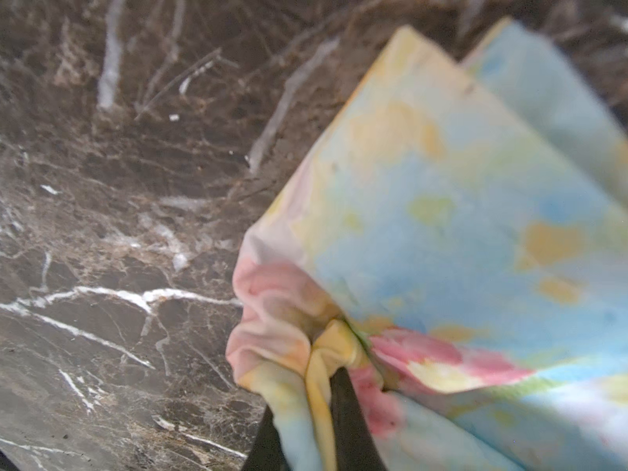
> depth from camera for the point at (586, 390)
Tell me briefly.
The range from the camera to the point at (586, 390) is 7.8 cm.
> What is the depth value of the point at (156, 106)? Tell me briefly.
The point at (156, 106) is at a depth of 8.1 cm.
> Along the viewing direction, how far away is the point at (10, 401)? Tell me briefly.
The point at (10, 401) sits 23.1 cm from the camera.
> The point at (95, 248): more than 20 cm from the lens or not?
no
